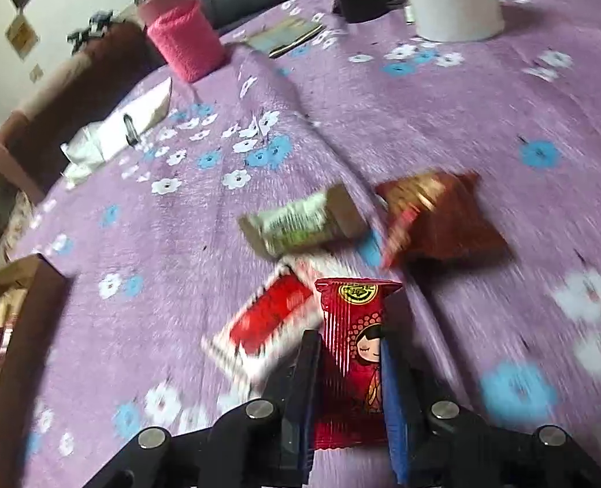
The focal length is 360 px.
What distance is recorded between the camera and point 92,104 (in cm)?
128.8

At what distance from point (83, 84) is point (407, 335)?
65.62 inches

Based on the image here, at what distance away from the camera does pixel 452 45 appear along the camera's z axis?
0.239m

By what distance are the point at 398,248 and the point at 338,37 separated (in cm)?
30.6

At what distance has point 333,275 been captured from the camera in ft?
0.504

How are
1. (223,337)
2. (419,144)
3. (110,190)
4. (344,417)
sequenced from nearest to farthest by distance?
(344,417)
(223,337)
(419,144)
(110,190)

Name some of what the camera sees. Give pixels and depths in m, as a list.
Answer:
- green-and-brown packet (299, 219): 0.154 m
- brown-red bag (438, 214): 0.122 m
- red snack packet (355, 307): 0.124 m
- white-and-red packet (265, 317): 0.149 m
- purple floral tablecloth (553, 255): 0.119 m

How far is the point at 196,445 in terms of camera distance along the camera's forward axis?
2.91 inches

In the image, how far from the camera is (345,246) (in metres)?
0.160

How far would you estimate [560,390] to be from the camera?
0.090 metres

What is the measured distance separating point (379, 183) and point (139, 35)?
1.906 metres

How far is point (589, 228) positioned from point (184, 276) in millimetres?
214

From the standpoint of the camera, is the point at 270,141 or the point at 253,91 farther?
the point at 253,91

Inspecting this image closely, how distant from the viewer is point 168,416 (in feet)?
0.503

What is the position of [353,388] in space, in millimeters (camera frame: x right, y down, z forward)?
(17, 48, 111)

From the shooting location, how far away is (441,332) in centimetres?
12.2

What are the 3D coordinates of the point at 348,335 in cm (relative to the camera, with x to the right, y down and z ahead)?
(1.6, 3.2, 11.9)

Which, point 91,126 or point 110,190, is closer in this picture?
point 110,190
